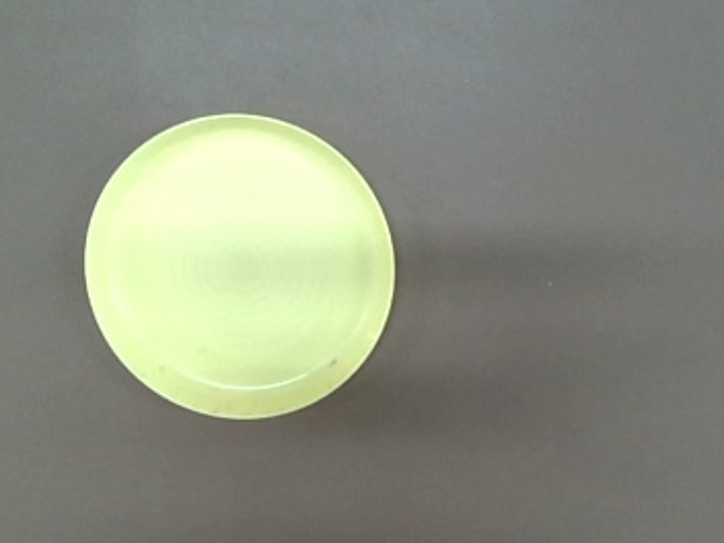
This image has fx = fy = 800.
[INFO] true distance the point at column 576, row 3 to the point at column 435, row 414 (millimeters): 261
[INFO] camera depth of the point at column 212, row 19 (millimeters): 464
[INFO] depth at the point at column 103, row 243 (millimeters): 478
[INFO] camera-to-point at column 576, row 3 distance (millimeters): 464
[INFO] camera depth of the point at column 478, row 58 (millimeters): 469
